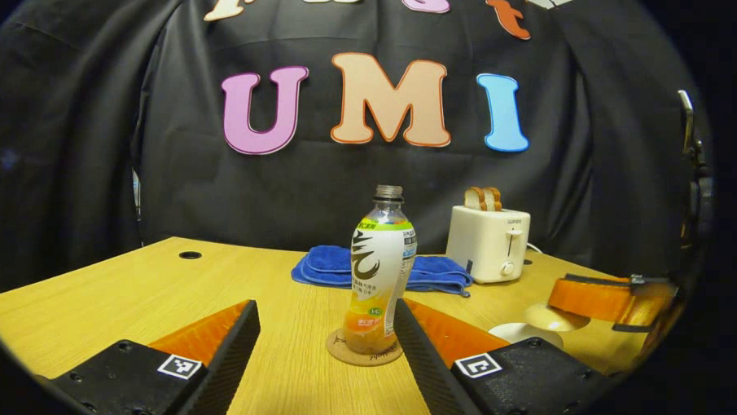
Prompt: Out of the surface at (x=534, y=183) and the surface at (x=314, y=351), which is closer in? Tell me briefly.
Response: Closer: the surface at (x=314, y=351)

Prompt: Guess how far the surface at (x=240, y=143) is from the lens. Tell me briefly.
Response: 26.3 inches or so.

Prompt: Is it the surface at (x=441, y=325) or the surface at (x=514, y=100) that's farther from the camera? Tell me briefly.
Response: Looks like the surface at (x=514, y=100).

